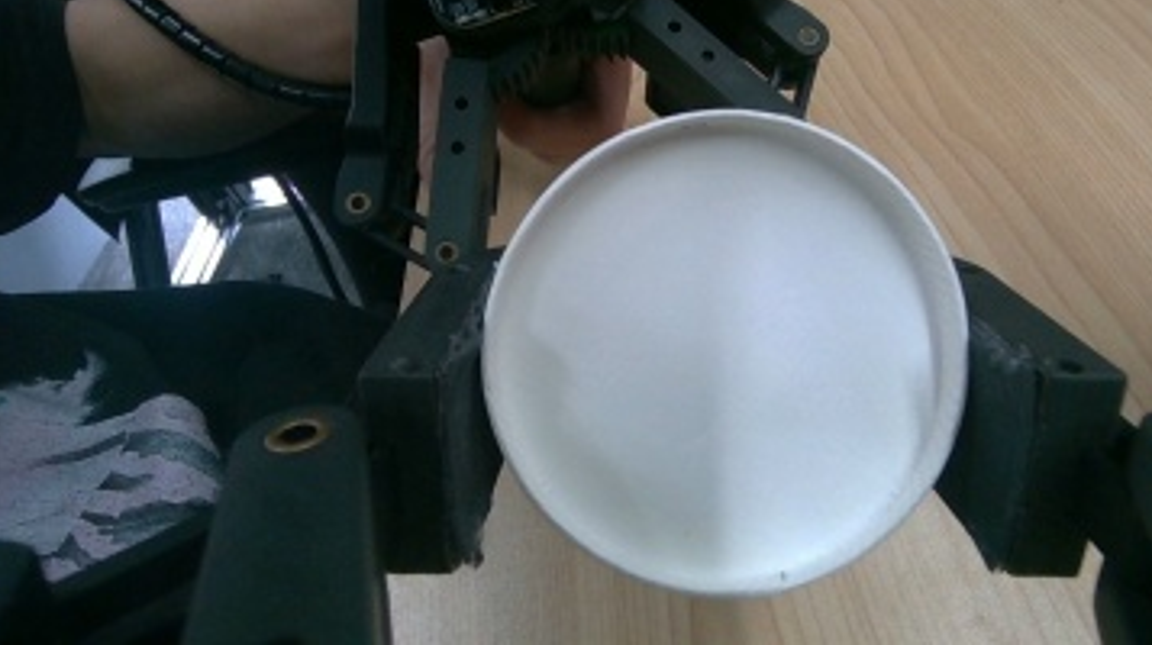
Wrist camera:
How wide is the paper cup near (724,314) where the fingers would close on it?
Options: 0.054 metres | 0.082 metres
0.054 metres
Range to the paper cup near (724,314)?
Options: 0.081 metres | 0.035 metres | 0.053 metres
0.081 metres
